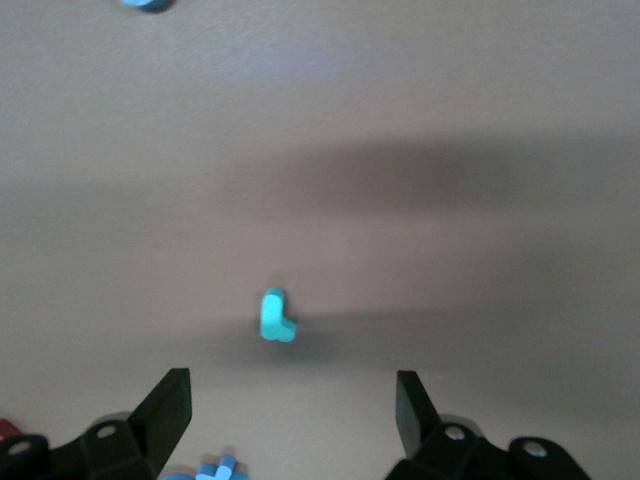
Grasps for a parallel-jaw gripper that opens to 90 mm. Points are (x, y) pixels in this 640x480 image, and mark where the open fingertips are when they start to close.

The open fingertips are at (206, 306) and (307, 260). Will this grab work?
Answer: No

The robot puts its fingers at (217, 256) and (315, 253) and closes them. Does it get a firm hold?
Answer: No

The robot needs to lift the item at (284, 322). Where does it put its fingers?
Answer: [[241, 309], [317, 311]]

